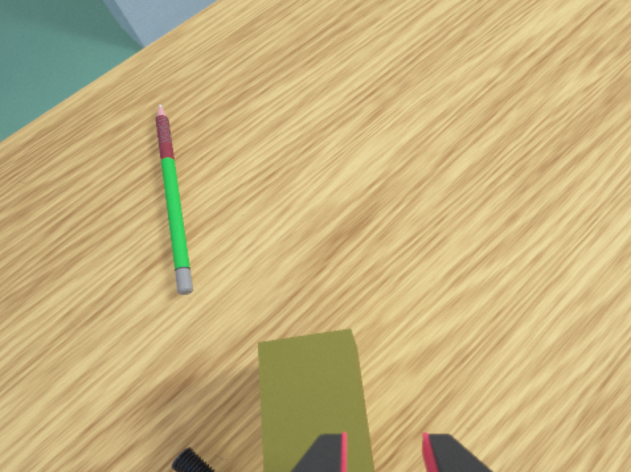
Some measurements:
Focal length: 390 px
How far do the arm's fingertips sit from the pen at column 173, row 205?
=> approx. 204 mm
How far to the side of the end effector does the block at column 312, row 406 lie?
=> left by 25 mm
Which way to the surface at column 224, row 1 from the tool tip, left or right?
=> left
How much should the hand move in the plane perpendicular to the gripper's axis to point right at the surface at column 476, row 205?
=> right by 70 mm, then up by 44 mm
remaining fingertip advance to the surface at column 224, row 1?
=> approx. 286 mm
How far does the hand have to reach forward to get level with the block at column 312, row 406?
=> approx. 41 mm
